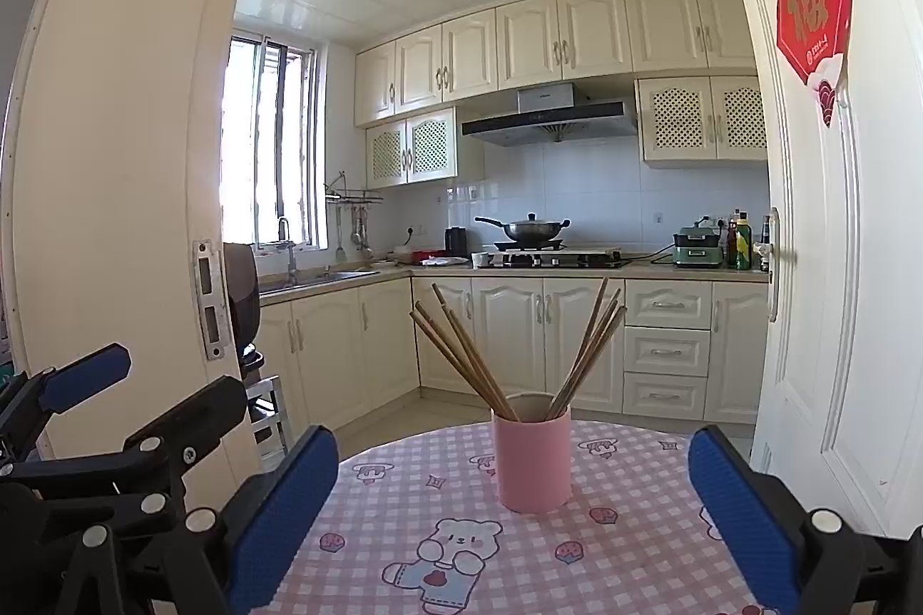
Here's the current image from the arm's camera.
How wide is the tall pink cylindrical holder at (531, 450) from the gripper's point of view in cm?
7.6

